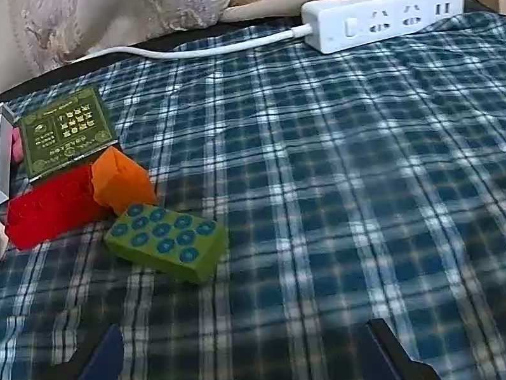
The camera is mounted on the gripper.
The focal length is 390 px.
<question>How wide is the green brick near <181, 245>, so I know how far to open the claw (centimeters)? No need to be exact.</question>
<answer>3 centimeters</answer>
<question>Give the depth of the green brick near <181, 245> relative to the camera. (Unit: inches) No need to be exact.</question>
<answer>7 inches</answer>
